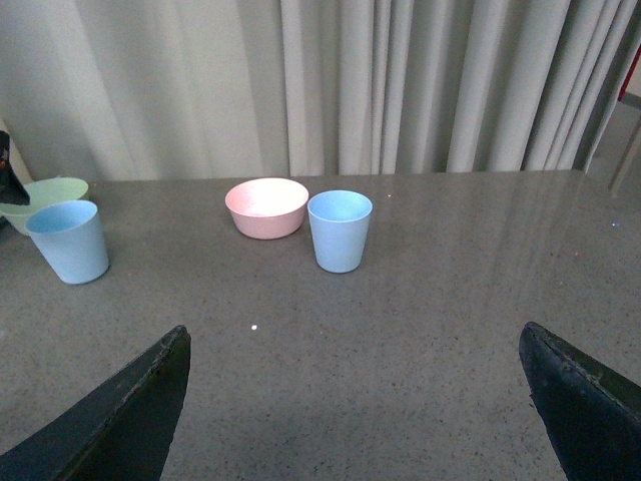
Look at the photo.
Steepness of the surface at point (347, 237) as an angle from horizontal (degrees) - 81°
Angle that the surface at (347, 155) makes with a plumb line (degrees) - 5°
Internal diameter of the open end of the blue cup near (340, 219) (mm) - 68 mm
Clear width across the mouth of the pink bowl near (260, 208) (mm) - 119 mm
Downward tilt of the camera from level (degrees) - 32°
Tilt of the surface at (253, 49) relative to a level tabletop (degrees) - 85°
